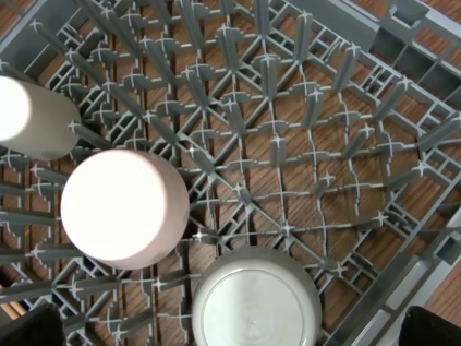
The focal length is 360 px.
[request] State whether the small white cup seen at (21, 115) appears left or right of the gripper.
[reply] left
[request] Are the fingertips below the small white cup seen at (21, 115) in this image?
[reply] yes
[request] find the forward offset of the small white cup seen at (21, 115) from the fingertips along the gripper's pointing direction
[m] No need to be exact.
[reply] 0.23
